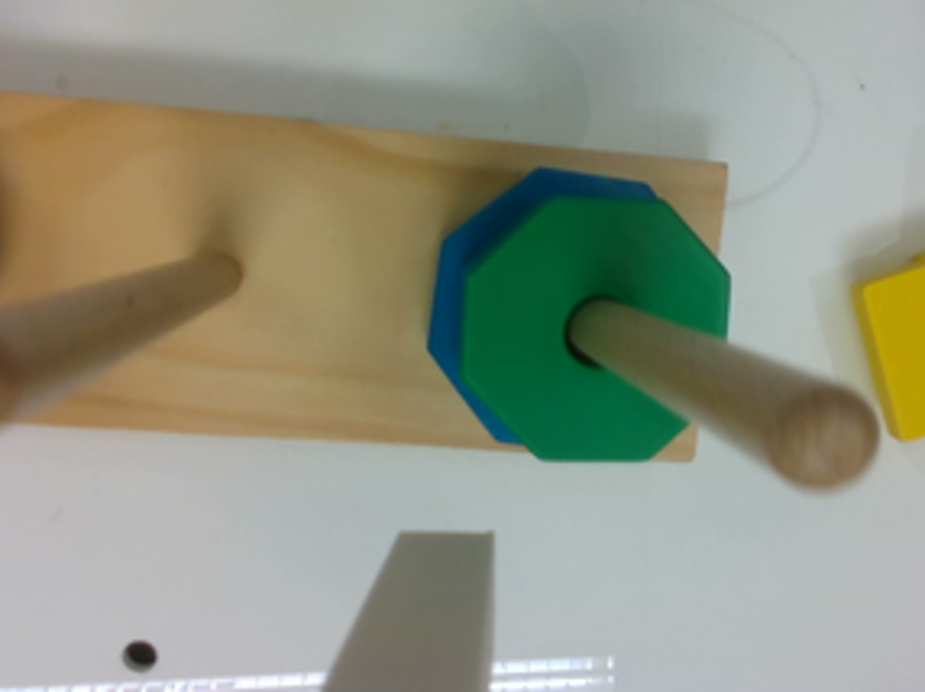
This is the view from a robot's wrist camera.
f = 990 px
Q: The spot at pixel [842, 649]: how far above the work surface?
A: approximately 0.0 centimetres
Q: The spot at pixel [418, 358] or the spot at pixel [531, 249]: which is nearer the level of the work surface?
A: the spot at pixel [418, 358]
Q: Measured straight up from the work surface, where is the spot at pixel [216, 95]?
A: approximately 0.0 centimetres
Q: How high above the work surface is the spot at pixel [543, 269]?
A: approximately 7.6 centimetres
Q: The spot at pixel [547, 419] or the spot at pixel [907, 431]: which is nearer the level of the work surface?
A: the spot at pixel [907, 431]
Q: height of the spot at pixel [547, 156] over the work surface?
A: approximately 2.4 centimetres
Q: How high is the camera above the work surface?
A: approximately 30.3 centimetres
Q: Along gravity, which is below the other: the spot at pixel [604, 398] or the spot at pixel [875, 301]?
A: the spot at pixel [875, 301]
